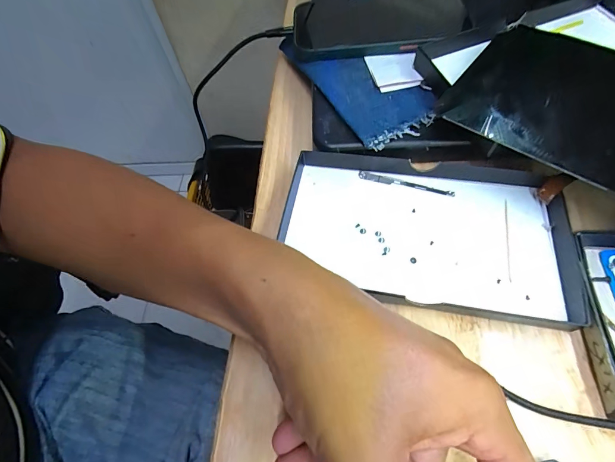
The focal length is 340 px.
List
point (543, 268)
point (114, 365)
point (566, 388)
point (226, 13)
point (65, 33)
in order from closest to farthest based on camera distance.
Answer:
1. point (566, 388)
2. point (543, 268)
3. point (114, 365)
4. point (226, 13)
5. point (65, 33)

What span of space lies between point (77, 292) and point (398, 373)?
18.48 inches

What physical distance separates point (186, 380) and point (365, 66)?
0.310 metres

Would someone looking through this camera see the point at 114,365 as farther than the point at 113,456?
Yes

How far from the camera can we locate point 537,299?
196mm

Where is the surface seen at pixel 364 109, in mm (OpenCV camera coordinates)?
(43, -90, 252)

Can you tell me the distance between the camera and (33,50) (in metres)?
0.925

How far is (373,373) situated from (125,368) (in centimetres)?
28.5

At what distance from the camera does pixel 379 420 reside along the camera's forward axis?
0.113 metres

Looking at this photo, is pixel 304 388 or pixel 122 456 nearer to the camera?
pixel 304 388

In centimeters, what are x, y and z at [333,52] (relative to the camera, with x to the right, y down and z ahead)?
(2.1, -14.8, 28.1)

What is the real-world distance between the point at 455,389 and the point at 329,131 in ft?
0.610

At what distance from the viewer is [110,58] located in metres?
0.926

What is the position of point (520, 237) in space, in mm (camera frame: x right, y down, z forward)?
(137, 4, 218)

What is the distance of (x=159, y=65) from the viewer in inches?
36.35

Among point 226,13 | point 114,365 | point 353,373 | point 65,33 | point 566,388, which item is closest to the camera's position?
point 353,373

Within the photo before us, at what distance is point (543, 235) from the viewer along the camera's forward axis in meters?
0.218

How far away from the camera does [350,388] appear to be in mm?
115

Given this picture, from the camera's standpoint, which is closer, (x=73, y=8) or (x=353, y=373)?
(x=353, y=373)

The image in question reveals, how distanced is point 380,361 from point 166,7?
2.982ft

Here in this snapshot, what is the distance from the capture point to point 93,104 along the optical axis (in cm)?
103.7

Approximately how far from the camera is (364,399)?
115 mm

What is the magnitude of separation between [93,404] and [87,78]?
1.016m
